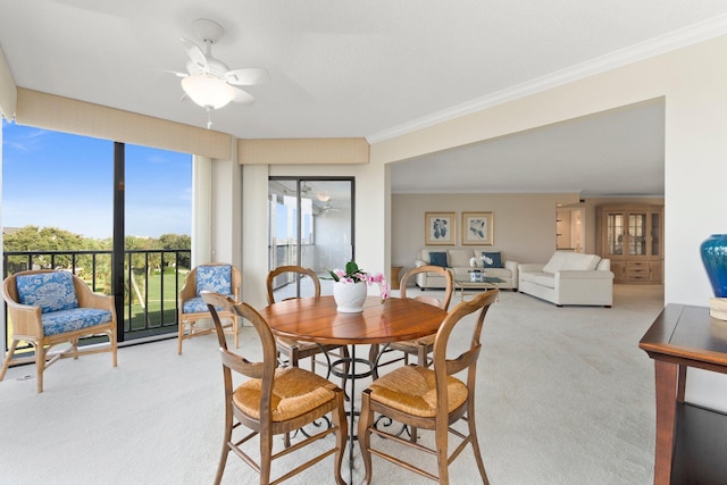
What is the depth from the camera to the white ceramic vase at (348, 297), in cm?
189.7
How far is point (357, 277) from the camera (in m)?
1.910
